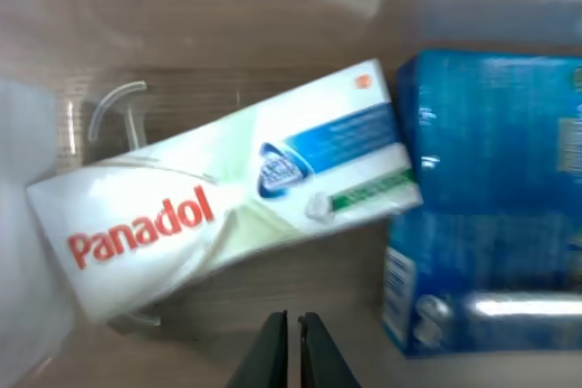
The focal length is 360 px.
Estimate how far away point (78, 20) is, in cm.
14.1
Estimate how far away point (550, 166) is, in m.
0.129
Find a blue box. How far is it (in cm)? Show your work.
Pixel: (509, 201)
Edges: (497, 350), (517, 55)
Apparent size = √((517 - 497)² + (350 - 55)²) = 296 px
True size ≈ 10.8 cm
Depth = focal length · true size / apparent size = 360 · 10.8 / 296 = 13.1 cm
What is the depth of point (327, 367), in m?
0.065
